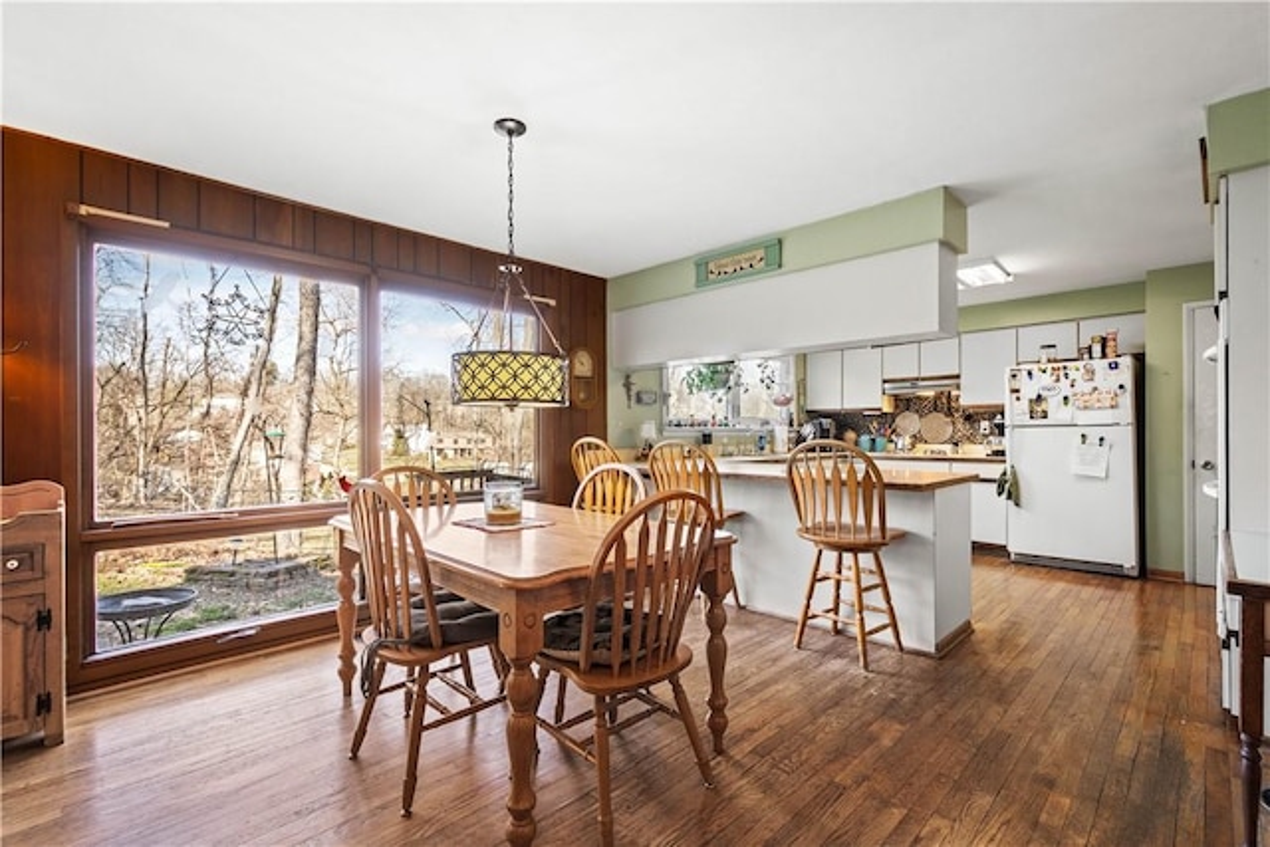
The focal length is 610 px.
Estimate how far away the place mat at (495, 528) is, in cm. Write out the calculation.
Endpoints: (453, 524), (547, 526)
True span ~ 38.4 cm
Apparent span = sqrt((547 - 453)**2 + (526 - 524)**2) = 94 px
Distance = focal length * true span / apparent span = 610 * 38.4 / 94 = 249.2 cm
